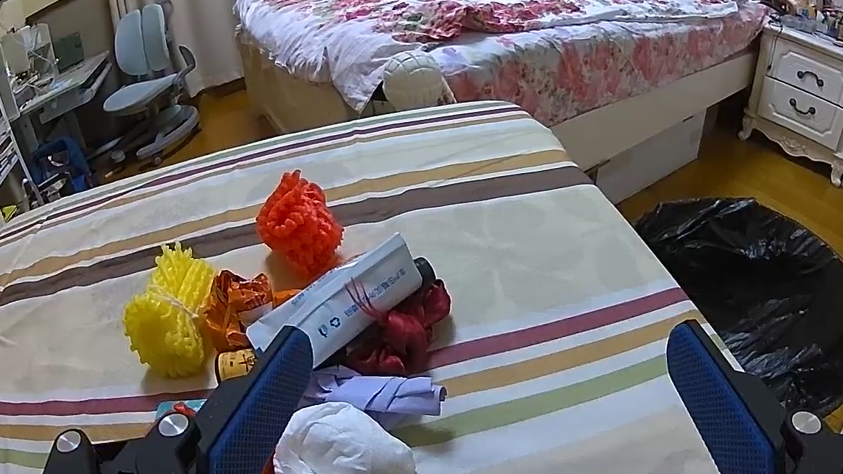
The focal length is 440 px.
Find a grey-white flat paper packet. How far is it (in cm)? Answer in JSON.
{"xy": [346, 301], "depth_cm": 19.4}
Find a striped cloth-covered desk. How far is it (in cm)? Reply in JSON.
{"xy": [519, 228], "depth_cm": 30.3}
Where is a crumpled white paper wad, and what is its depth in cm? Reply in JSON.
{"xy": [343, 459], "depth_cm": 13.9}
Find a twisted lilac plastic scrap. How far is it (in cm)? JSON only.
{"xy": [389, 394], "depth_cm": 17.5}
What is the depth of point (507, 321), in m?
0.237
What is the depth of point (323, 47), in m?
0.740
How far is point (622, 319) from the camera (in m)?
0.236
